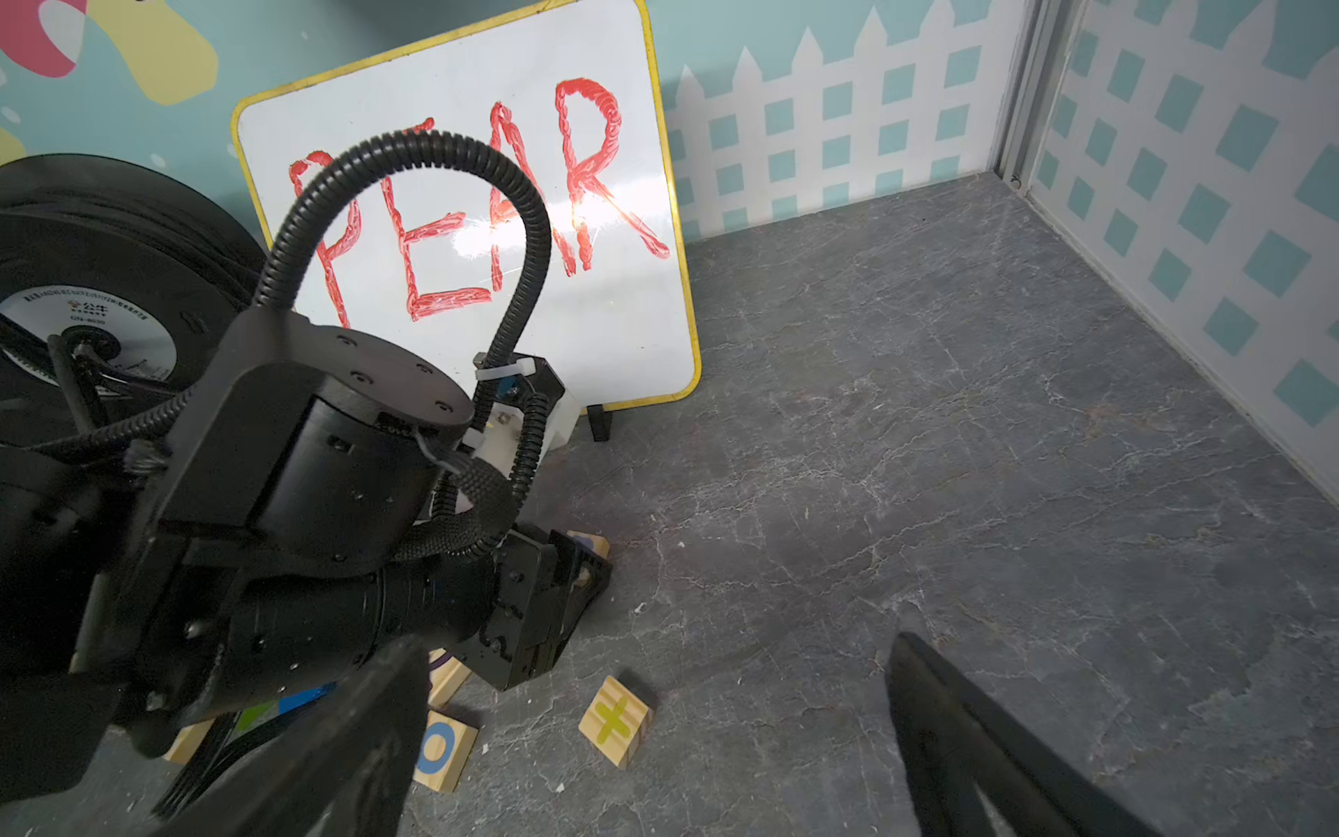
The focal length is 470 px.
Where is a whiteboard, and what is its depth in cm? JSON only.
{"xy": [490, 79], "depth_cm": 35.0}
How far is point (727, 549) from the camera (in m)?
0.315
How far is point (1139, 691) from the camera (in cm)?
22.1
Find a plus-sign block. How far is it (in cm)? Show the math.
Pixel: (616, 722)
Edge pixels: (590, 706), (642, 739)
Apparent size = √((642 - 590)² + (739 - 706)²) = 62 px
Actual size ≈ 3.3 cm
Distance = focal length × actual size / apparent size = 470 × 3.3 / 62 = 25.0 cm
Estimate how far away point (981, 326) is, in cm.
37.9
